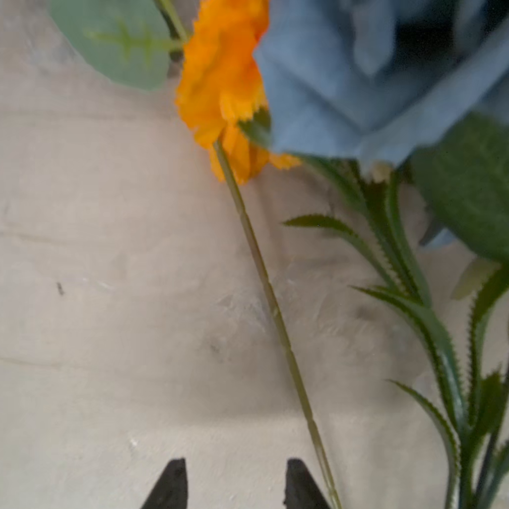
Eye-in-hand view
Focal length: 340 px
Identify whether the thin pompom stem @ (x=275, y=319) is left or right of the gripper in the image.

right

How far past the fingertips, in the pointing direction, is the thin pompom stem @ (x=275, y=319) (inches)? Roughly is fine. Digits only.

2

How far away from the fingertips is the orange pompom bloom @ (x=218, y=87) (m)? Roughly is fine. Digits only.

0.11

